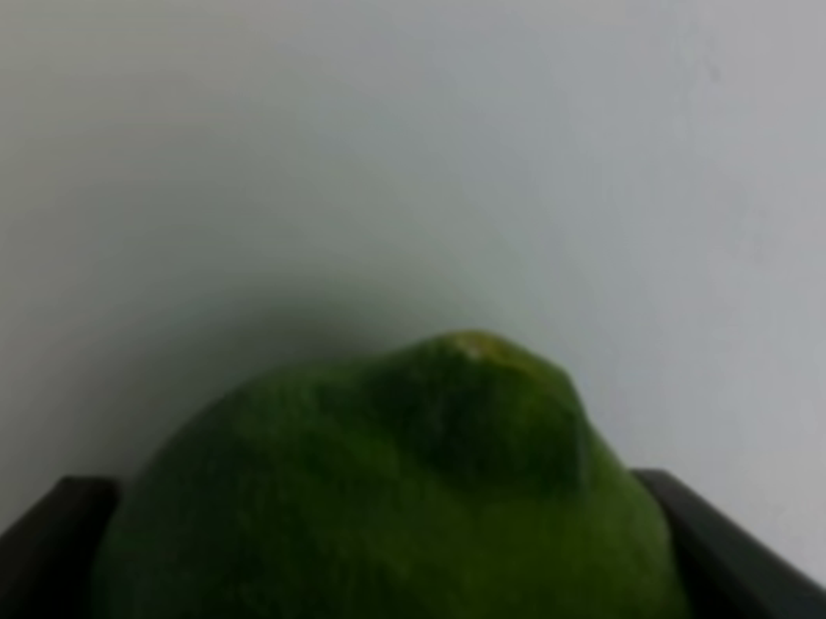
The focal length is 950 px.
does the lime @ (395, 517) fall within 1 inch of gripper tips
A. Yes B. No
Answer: B. No
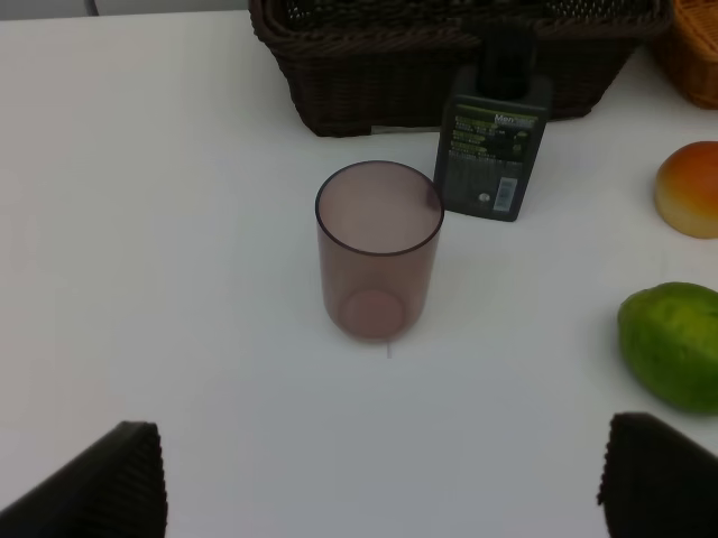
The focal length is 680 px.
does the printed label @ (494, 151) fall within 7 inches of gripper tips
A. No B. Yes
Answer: A. No
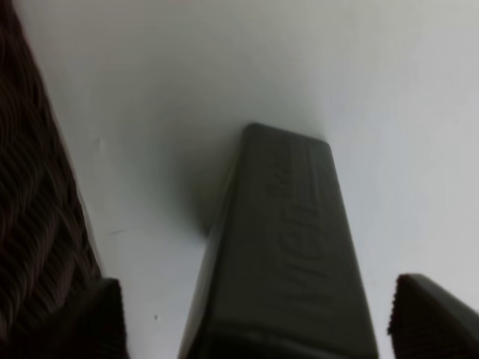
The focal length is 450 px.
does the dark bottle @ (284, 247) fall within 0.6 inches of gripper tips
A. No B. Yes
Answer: A. No
